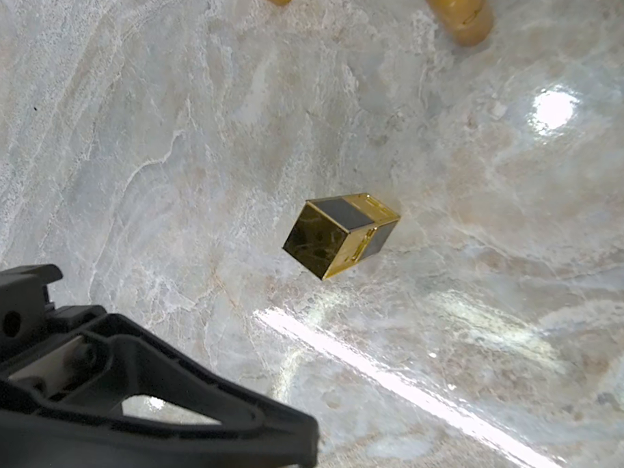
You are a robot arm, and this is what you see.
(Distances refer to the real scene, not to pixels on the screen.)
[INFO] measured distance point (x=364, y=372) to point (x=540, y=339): 90 millimeters
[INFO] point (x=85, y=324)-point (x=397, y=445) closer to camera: point (x=85, y=324)
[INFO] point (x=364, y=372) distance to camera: 263 millimeters
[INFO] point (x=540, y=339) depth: 225 millimeters
